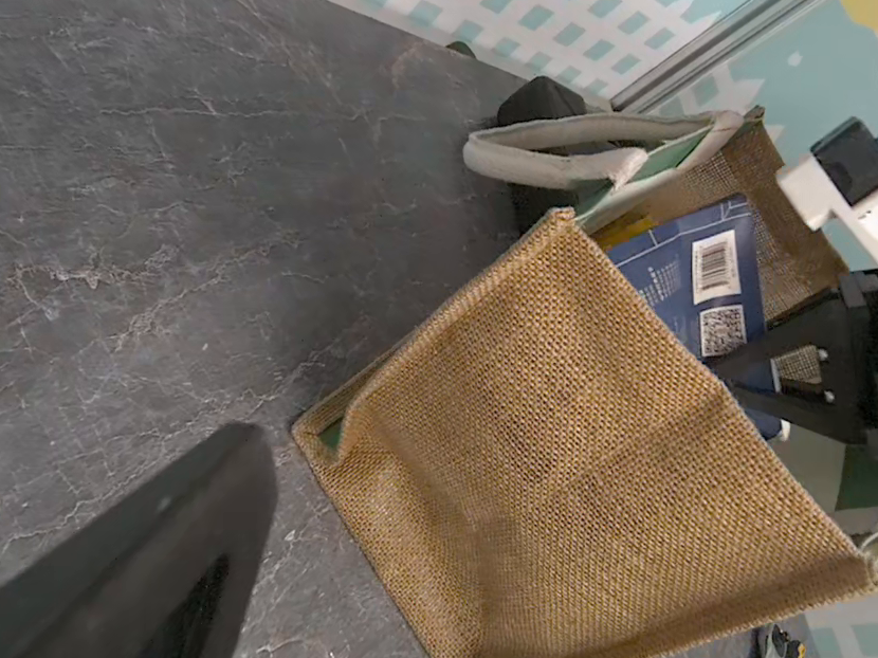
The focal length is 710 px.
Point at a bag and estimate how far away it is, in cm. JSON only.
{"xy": [583, 525], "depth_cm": 29.7}
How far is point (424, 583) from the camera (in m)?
0.376
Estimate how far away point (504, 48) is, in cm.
72.8
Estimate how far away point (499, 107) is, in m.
0.710
